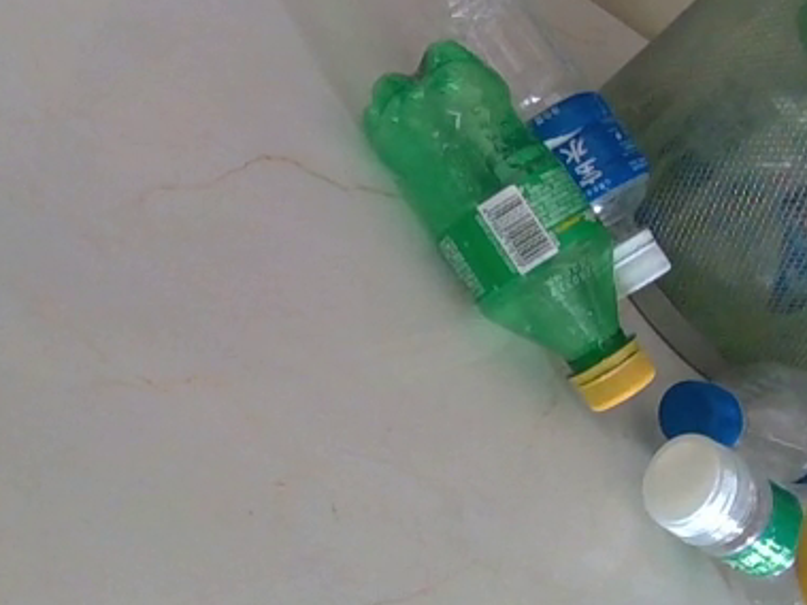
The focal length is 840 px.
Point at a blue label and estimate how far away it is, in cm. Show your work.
Pixel: (580, 126)
Endpoints: (559, 102), (619, 186)
Span in pixels = √((619 - 559)² + (186 - 102)²) = 103 px
Actual span ≈ 4.5 cm
Depth = focal length · actual span / span in pixels = 840 · 4.5 / 103 = 36.7 cm
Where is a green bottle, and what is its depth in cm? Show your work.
Pixel: (503, 209)
Endpoints: (411, 78), (631, 395)
Span in pixels = √((631 - 411)² + (395 - 78)²) = 386 px
Actual span ≈ 15.2 cm
Depth = focal length · actual span / span in pixels = 840 · 15.2 / 386 = 33.1 cm
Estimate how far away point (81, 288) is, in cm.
25.2
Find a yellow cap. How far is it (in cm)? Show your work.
Pixel: (622, 375)
Endpoints: (584, 398), (649, 357)
Span in pixels = √((649 - 584)² + (398 - 357)²) = 77 px
Actual span ≈ 3.0 cm
Depth = focal length · actual span / span in pixels = 840 · 3.0 / 77 = 32.7 cm
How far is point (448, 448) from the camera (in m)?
0.30
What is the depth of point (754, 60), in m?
0.38
